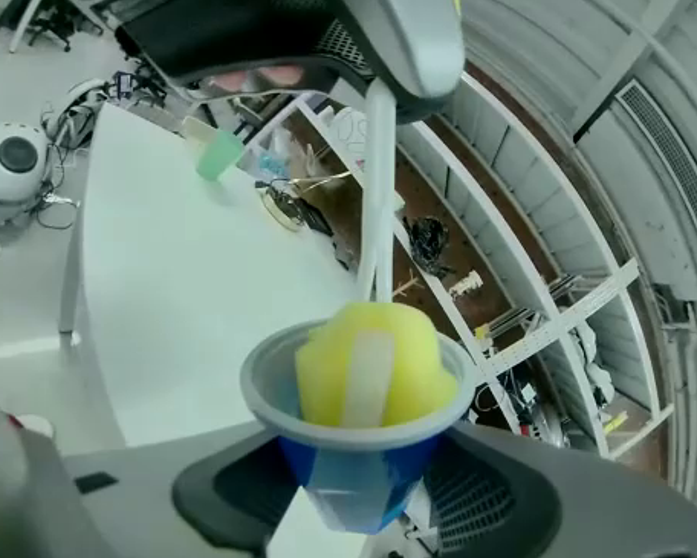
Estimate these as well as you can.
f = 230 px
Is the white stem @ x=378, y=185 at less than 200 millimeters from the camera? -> Yes
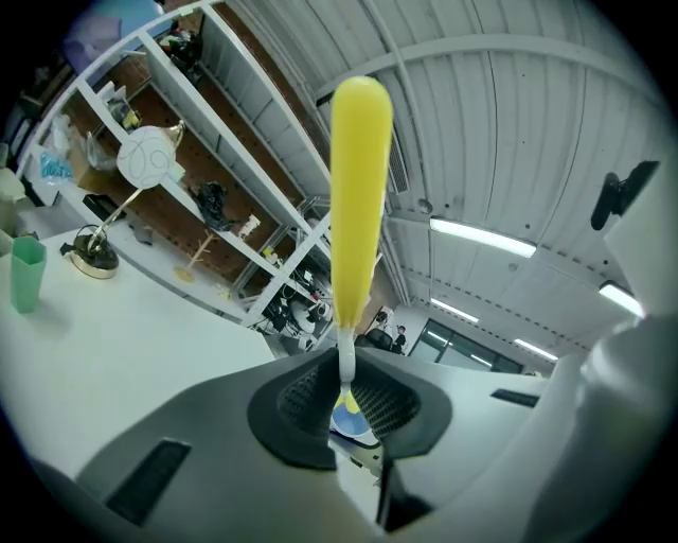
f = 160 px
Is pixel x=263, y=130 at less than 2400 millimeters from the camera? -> Yes
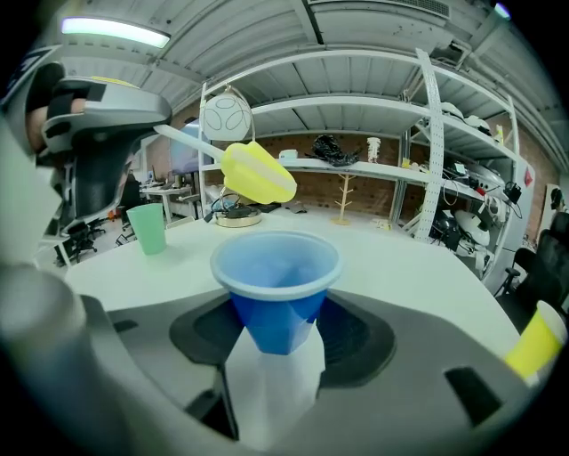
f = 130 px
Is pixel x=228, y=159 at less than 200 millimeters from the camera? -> Yes
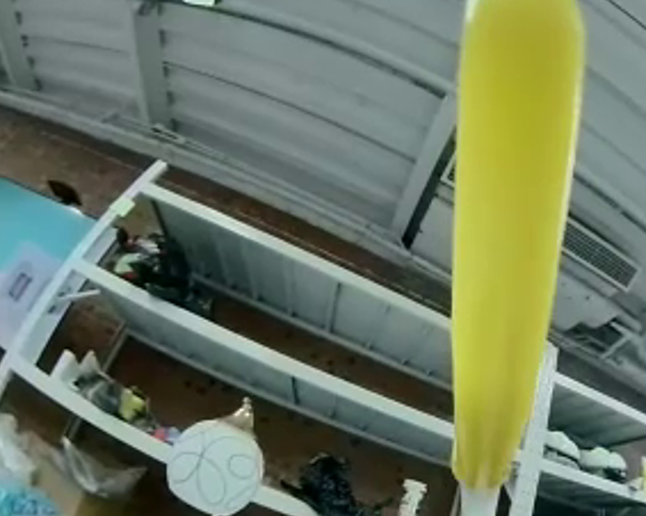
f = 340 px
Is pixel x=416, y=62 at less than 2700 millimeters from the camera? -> Yes
